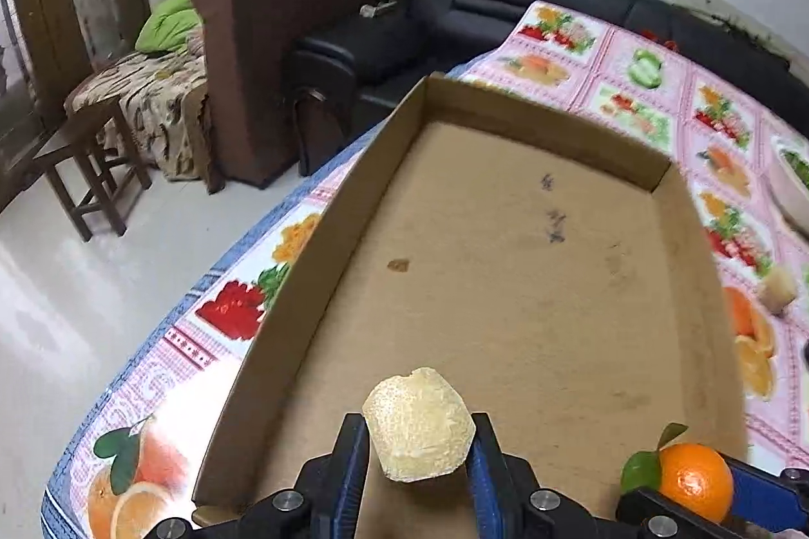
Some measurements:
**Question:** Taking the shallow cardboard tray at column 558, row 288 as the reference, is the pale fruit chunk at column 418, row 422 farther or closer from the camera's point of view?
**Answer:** Closer

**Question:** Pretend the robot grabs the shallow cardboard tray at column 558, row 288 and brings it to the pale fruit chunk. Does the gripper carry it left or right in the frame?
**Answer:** Left

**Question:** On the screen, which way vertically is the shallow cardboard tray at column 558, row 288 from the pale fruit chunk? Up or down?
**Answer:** Up

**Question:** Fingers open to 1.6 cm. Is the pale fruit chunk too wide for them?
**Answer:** Yes

